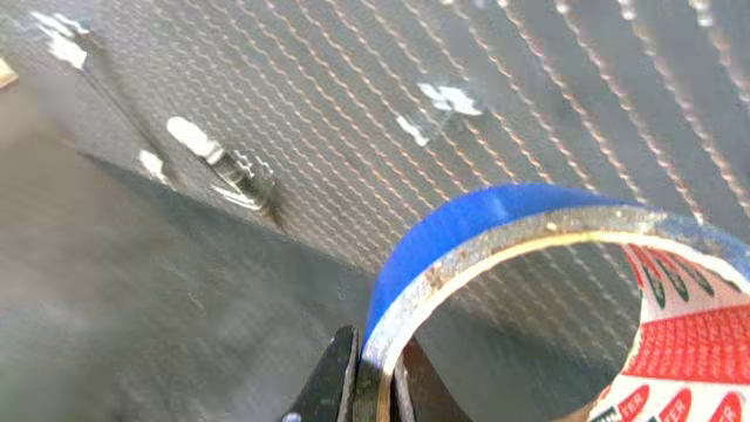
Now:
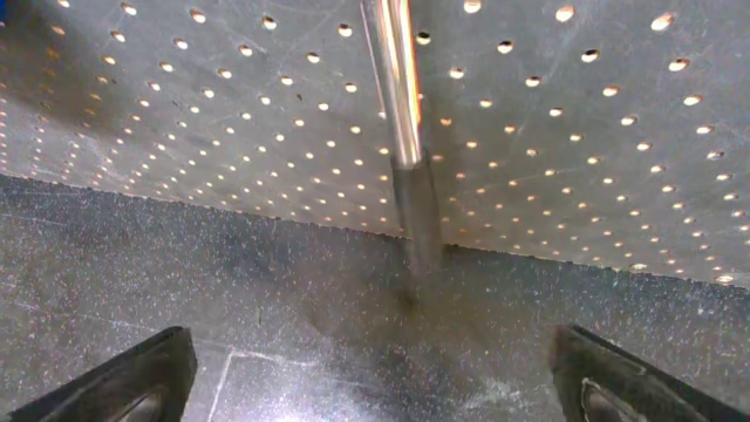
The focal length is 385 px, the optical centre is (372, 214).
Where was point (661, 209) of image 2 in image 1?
out of view
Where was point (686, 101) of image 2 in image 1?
out of view
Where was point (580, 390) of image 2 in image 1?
on the gripper
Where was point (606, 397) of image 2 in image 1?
on the gripper
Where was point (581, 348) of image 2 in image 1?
on the gripper
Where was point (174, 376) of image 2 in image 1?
on the gripper
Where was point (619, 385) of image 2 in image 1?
on the gripper
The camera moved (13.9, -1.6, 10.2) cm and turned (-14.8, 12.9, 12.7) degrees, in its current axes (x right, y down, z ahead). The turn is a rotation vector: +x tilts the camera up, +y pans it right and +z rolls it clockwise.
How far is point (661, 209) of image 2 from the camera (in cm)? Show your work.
Match in image 1: out of view, so can't triangulate
Estimated depth ≈ 18.9 cm
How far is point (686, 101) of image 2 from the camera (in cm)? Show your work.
Match in image 1: out of view, so can't triangulate
Estimated depth ≈ 12.9 cm
